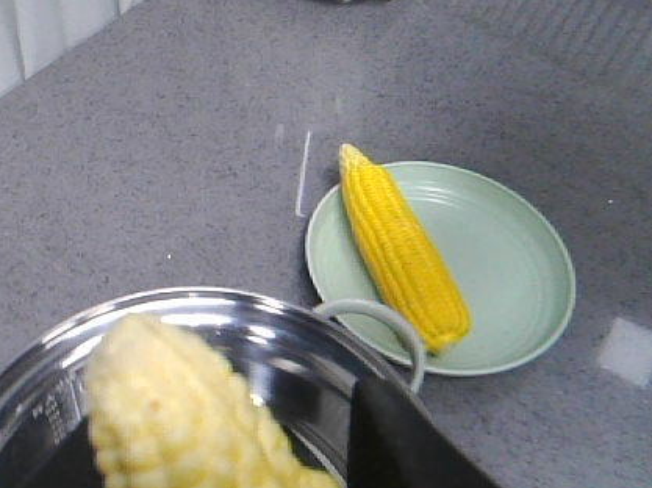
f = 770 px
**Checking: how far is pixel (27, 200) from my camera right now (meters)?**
0.600 meters

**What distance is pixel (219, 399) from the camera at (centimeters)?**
9.6 centimeters

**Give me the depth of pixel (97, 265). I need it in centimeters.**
57.2 centimeters

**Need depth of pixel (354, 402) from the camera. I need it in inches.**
4.4 inches

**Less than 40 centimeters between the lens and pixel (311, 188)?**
No

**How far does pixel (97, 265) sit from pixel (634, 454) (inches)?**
15.6 inches

